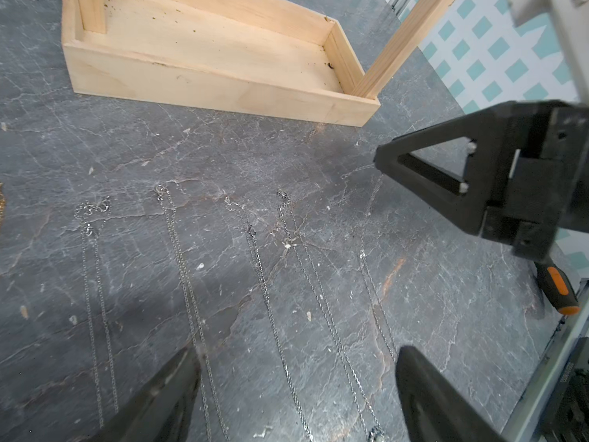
shift to point the gripper at the pendant = 60 mm to the right, 128 mm down
the pendant forward separation from the jaw tips along the approach axis = 39 mm
